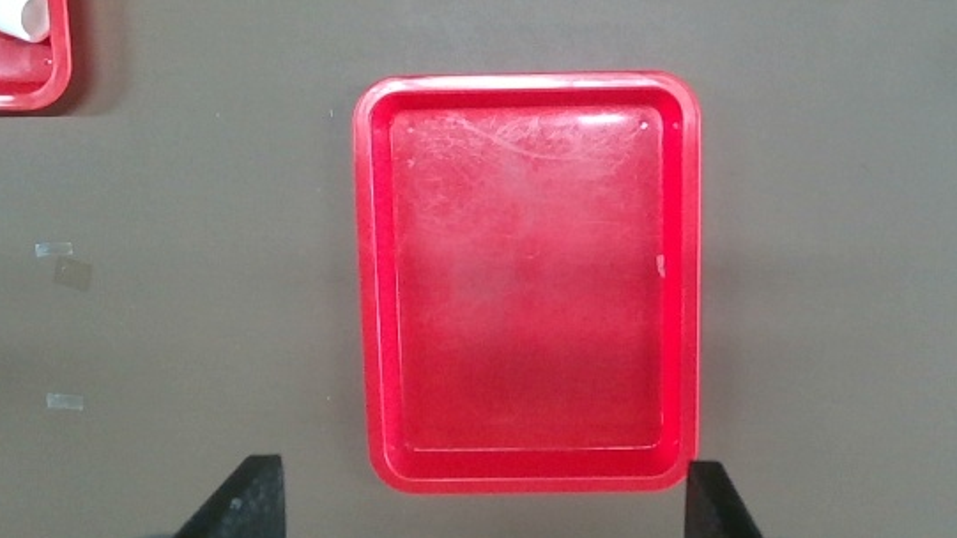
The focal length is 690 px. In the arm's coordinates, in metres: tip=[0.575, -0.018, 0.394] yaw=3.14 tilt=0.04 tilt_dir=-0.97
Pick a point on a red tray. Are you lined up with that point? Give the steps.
Red tray: pixel (526, 204)
Where the gripper would land: (531, 260)
Error right in the image ≈ -0.003 m
Error up in the image ≈ 0.046 m
Image right, in the arm's axes = (cos(yaw), sin(yaw)) = (cos(3.14), sin(3.14)) = (-1.000, 0.002)
Image up, in the arm's axes = (-sin(yaw), cos(yaw)) = (-0.002, -1.000)
Move = error right × image right + error up × image up = -0.003 × (-1.000, 0.002) + 0.046 × (-0.002, -1.000) = (0.003, -0.046) m
Target = tip + move = (0.575, -0.018) + (0.003, -0.046) = (0.578, -0.064) m
Distance to move = √(0.003² + (-0.046)²) = 0.046 m
Lined up (within 0.02 m)? 0.046 ≥ 0.02, so no
